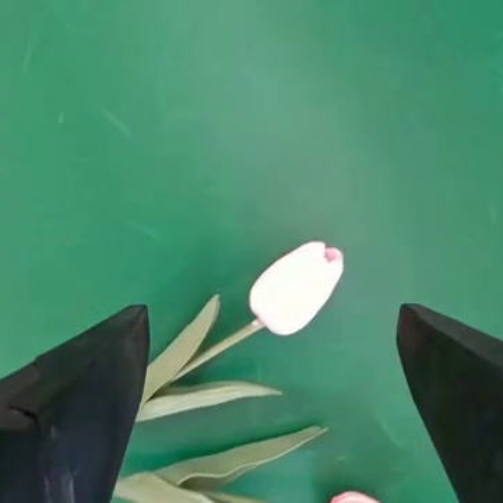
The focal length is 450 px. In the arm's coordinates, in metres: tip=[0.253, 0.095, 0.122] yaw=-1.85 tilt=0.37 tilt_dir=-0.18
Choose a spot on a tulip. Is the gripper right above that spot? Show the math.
Tulip: pixel (295, 287)
Where the gripper would land: (261, 288)
Error right in the picture ≈ 0.016 m
Error up in the picture ≈ 0.001 m
Picture right, in the arm's axes = (cos(yaw), sin(yaw)) = (cos(-1.85), sin(-1.85)) = (-0.276, -0.961)
Picture up, in the arm's axes = (-sin(yaw), cos(yaw)) = (0.961, -0.276)
Move = error right * picture right + error up * picture up = 0.016 * (-0.276, -0.961) + 0.001 * (0.961, -0.276) = (-0.003, -0.016) m
Target = tip + move = (0.253, 0.095) + (-0.003, -0.016) = (0.250, 0.079) m
Length of the move = sqrt((-0.003)^2 + (-0.016)^2) = 0.016 m
Lined up (within 0.02 m)? 0.016 < 0.02, so yes
